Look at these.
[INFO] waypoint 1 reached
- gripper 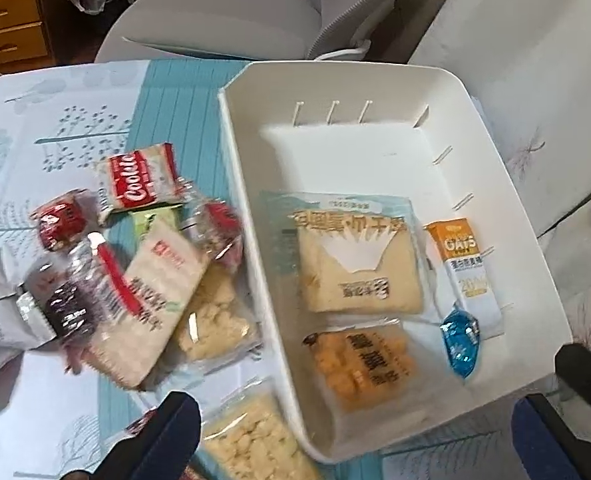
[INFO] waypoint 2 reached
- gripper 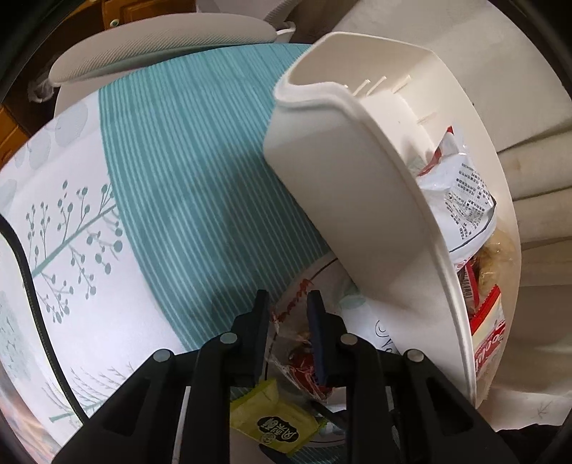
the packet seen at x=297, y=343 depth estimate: 12 cm.
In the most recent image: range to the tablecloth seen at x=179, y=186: 12 cm.
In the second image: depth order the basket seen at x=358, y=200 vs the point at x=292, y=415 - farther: The point at x=292, y=415.
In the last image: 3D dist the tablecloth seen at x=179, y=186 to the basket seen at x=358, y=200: 10 cm.
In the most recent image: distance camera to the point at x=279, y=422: 11 cm.
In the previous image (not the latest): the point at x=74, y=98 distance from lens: 39 cm.
